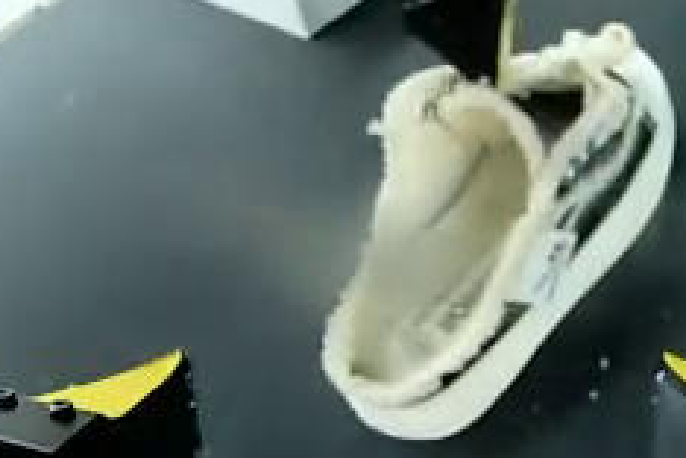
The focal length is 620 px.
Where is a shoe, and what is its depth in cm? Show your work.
Position in the image: (564, 201)
Edges: (379, 124), (581, 299)
Size in the image = sqrt((581 - 379)^2 + (299 - 124)^2) = 267 px
Actual size: about 12.1 cm
Depth = focal length * actual size / size in the image = 620 * 12.1 / 267 = 28.1 cm
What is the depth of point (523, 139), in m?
0.26
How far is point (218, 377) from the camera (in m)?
0.30
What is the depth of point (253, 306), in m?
0.33
